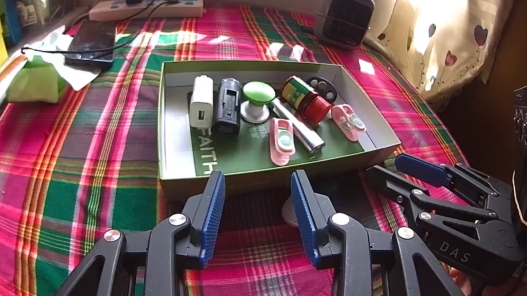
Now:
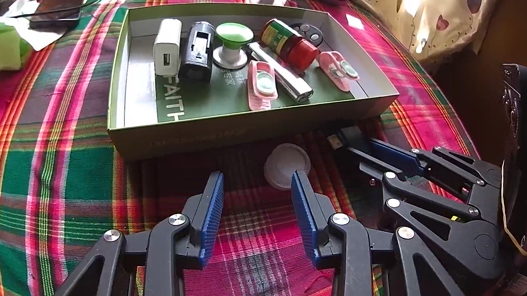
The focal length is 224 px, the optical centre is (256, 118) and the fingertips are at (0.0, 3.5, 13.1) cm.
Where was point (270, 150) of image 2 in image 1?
[287, 196]
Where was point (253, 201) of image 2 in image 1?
[272, 236]
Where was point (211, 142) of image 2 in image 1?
[240, 189]
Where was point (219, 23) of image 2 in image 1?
[245, 81]
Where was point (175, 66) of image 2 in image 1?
[208, 120]
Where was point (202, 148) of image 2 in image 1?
[232, 193]
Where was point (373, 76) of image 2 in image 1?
[378, 127]
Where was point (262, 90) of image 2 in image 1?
[283, 146]
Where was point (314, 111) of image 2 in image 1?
[325, 165]
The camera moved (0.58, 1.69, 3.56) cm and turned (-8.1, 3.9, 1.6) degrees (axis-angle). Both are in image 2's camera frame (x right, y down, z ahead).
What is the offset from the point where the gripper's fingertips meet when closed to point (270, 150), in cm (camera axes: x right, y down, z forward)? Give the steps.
Match in image 1: (287, 196)
Lens distortion: too large to triangulate
Depth ≈ 16.0 cm
Right of the camera = (x - centre x) * depth / focal length = (270 - 256) * 16.0 / 224 = 1.0 cm
Down from the camera = (y - centre y) * depth / focal length = (150 - 118) * 16.0 / 224 = 2.3 cm
Offset = (right, down, depth) - fingertips = (1.0, 2.3, 16.0) - (0.0, 3.5, 13.1) = (1.0, -1.2, 2.9) cm
Between the fingers? no
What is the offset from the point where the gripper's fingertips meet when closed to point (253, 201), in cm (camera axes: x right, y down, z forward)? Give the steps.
Match in image 1: (272, 236)
Lens distortion: too large to triangulate
Depth ≈ 13.4 cm
Right of the camera ≈ -0.2 cm
Down from the camera ≈ 5.2 cm
Offset = (right, down, depth) - fingertips = (-0.2, 5.2, 13.4) - (0.0, 3.5, 13.1) = (-0.2, 1.7, 0.3) cm
Between the fingers? maybe
